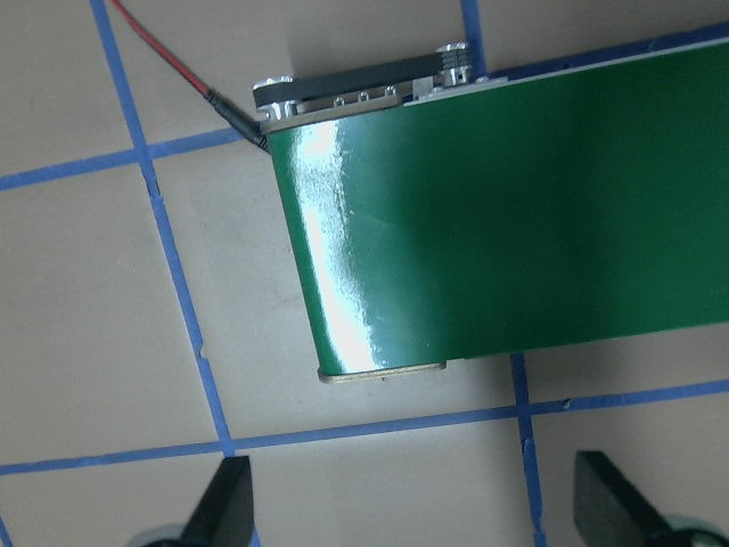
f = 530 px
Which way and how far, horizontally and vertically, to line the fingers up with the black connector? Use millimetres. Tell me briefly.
95mm to the left and 134mm up should do it.
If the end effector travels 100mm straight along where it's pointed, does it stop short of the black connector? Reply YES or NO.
YES.
